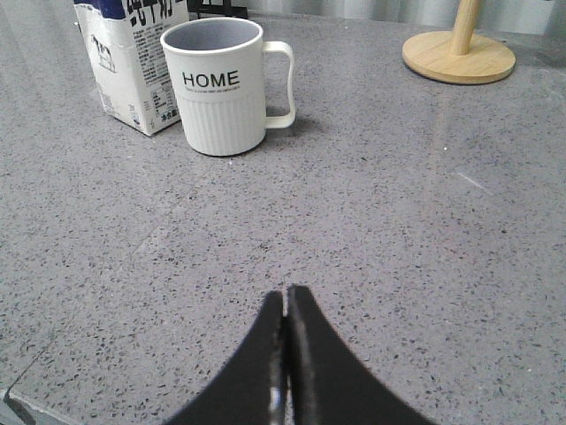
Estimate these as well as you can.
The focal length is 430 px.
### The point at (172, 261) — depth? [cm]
The depth is 28.8 centimeters.

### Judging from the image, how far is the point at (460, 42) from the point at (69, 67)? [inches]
Somewhere around 19.0 inches.

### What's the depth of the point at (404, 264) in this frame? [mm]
The camera is 278 millimeters from the point at (404, 264).

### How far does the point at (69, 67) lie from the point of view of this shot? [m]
The camera is 0.563 meters from the point at (69, 67).

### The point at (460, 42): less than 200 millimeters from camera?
no

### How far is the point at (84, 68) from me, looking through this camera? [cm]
About 55.8 centimeters from the camera.

